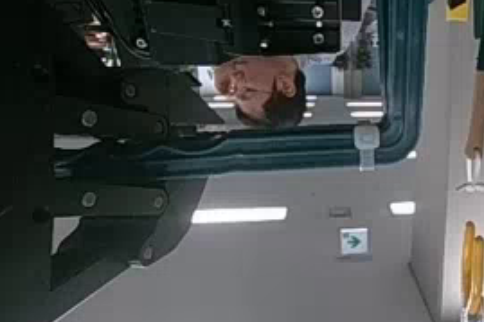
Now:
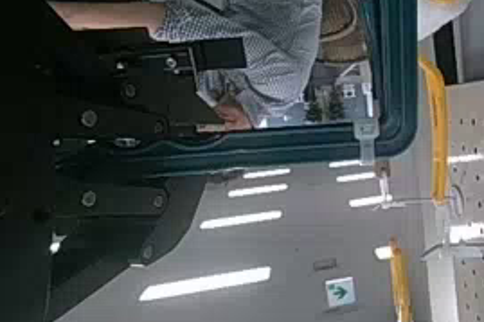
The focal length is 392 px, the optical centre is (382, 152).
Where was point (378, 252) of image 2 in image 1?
[394, 207]
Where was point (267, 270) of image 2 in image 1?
[284, 211]
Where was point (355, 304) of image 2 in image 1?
[368, 254]
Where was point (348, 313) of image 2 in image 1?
[361, 262]
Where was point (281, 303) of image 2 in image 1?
[295, 243]
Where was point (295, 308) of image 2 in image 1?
[308, 250]
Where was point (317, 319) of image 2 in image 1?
[328, 265]
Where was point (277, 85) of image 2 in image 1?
hidden
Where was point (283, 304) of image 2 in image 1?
[297, 245]
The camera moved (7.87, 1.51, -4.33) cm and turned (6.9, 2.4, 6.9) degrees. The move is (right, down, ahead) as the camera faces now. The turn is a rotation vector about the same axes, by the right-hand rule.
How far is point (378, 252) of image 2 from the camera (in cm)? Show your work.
In image 1: (394, 207)
Lens distortion: small
Corrected for the turn = (394, 207) rotated by (-6.9, -2.4, -6.9) degrees = (387, 255)
Shift in x = 387 - 378 = 9 px, too small to triangulate
Estimated depth: about 344.8 cm
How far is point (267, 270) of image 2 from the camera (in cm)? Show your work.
In image 1: (284, 211)
Lens distortion: small
Corrected for the turn = (284, 211) rotated by (-6.9, -2.4, -6.9) degrees = (274, 274)
Shift in x = 274 - 267 = 7 px, too small to triangulate
Estimated depth: about 328.4 cm
